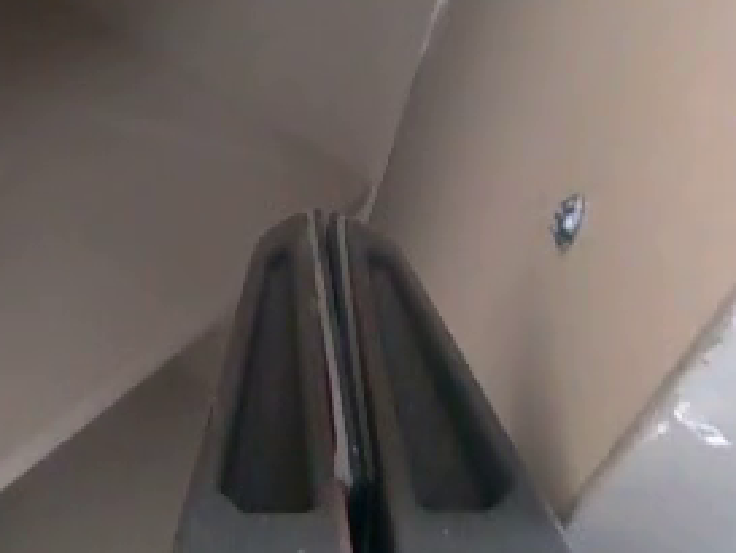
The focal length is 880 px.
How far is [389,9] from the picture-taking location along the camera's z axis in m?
0.437

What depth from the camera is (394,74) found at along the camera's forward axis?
1.482 feet

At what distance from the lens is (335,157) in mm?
495

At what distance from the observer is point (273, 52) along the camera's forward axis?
0.485 m

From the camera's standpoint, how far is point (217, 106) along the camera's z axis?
0.514m

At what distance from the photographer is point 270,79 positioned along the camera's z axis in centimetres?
49.5

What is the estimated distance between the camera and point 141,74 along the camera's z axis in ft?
1.710

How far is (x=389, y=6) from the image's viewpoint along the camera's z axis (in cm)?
43.6
